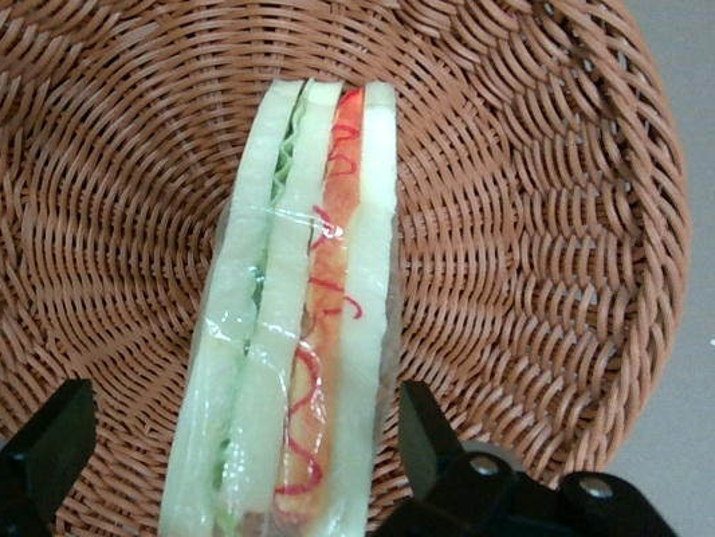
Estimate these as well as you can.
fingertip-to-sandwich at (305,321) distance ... 3.9 cm
